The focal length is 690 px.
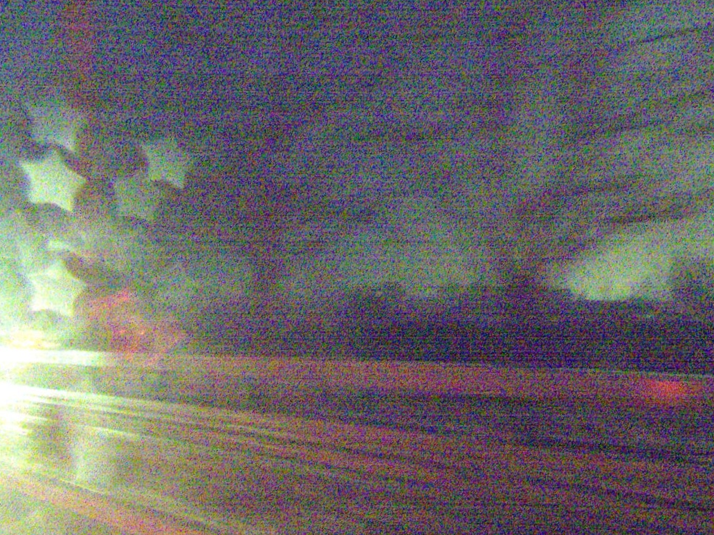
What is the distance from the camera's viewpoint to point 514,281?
10.4 metres

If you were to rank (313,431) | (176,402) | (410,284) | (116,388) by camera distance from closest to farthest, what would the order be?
(116,388), (410,284), (313,431), (176,402)

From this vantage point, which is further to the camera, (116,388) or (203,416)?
(203,416)

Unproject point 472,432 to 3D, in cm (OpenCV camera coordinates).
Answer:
(439, 608, 2569)

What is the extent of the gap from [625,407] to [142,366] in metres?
4.77

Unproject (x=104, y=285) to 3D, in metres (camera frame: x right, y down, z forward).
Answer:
(-3.75, 0.28, 10.38)

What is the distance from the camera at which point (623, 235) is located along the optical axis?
9999mm

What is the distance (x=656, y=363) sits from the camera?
11.5ft

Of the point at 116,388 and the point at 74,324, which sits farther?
the point at 74,324

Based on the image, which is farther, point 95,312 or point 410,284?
point 410,284

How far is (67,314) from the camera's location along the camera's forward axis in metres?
10.2

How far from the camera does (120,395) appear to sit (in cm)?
734

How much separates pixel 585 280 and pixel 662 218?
133cm

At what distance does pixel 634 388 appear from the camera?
11.9ft

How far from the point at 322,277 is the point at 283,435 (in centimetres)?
2210

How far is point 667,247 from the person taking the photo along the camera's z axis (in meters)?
14.1

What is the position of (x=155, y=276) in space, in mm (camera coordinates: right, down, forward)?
(-6448, 325, 22257)

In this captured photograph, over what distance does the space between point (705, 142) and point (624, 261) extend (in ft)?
9.24

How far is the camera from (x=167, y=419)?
26.3 metres

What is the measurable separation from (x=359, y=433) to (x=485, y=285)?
12098 mm

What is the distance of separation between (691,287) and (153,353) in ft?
34.4

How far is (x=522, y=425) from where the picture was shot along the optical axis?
9.83 m

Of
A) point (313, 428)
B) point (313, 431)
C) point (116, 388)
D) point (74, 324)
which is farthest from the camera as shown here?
point (313, 431)
